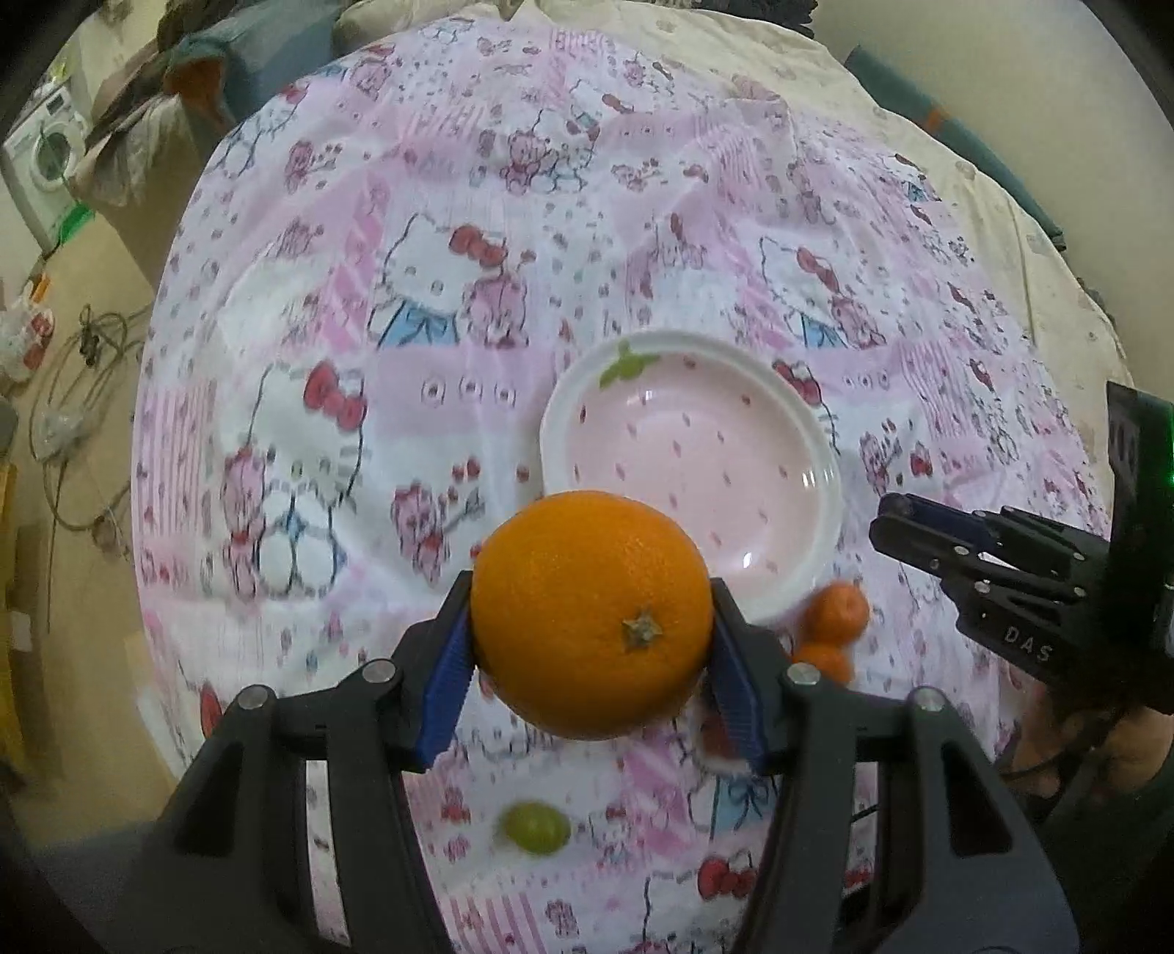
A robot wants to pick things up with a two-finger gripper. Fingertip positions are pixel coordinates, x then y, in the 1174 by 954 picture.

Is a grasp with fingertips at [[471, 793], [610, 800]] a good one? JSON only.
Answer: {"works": false, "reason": "slips"}

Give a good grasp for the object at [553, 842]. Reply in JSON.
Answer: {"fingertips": [[486, 834], [588, 812]]}

